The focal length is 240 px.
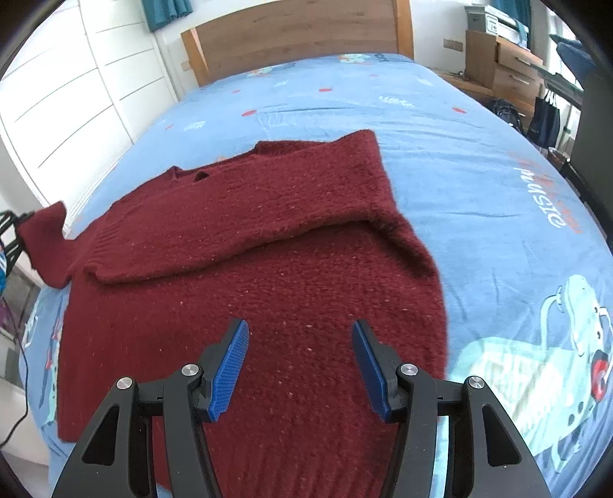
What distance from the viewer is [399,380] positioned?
7.1 centimetres

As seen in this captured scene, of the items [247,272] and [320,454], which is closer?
[320,454]

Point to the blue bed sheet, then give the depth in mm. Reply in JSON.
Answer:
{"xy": [479, 172], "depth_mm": 254}

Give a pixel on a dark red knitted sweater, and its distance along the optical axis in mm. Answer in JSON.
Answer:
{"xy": [267, 267], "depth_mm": 204}

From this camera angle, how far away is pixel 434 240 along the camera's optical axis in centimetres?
20.2

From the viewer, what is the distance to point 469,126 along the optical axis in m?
0.348

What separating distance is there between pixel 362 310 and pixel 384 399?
3.90 inches

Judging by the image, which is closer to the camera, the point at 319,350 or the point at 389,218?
the point at 319,350

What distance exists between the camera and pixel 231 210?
0.244m

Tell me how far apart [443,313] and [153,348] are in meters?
0.245

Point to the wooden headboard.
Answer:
(299,34)

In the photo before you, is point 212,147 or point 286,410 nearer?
point 286,410

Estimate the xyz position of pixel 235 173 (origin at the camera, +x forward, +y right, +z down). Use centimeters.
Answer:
(28.0, -8.7, -11.4)

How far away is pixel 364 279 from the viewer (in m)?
0.178

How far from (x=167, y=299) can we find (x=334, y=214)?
178mm

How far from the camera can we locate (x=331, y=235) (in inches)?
8.24

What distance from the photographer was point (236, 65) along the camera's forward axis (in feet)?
3.821

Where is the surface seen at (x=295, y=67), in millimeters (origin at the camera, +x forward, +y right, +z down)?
(905, -34, -989)

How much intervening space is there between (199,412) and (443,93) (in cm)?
85.6

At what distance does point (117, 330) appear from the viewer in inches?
7.41
